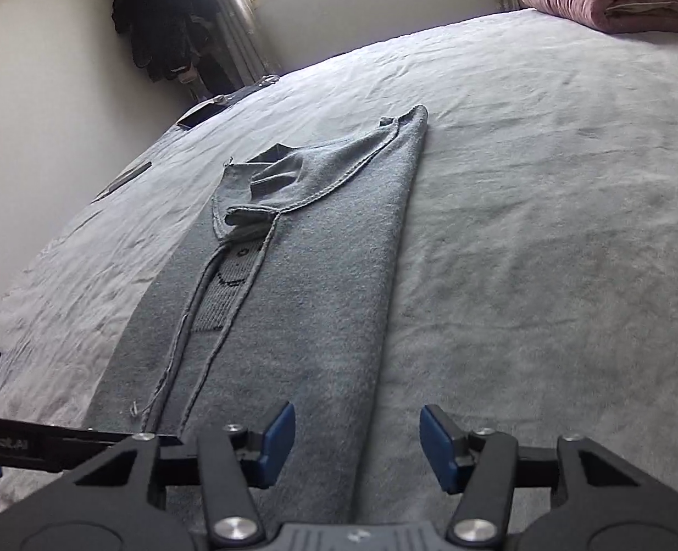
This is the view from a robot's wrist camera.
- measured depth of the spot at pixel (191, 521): 156 mm.
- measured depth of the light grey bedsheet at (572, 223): 234 mm.
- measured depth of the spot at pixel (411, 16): 2029 mm.
